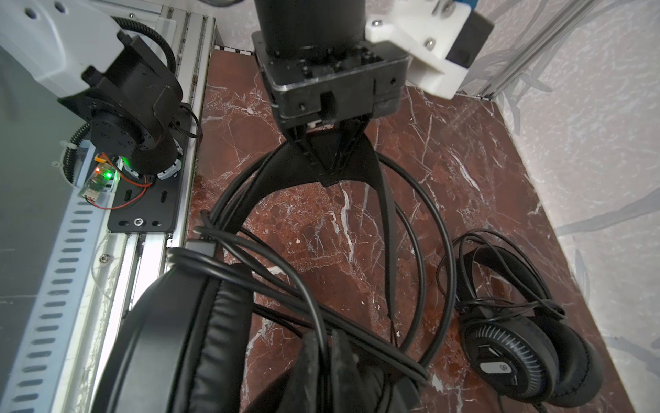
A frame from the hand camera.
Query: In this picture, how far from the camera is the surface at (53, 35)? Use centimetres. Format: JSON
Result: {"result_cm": 15.8}
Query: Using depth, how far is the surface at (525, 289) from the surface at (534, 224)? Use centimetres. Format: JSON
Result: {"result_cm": 20.1}
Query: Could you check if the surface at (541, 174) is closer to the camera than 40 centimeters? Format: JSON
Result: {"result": false}
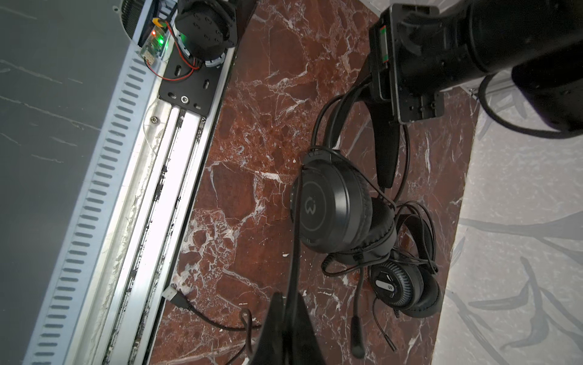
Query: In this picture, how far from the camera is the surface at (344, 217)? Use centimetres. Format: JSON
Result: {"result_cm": 20.2}
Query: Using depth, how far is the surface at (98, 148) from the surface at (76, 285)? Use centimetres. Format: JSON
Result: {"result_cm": 17.1}
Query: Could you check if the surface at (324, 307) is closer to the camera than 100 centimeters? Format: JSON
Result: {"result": true}
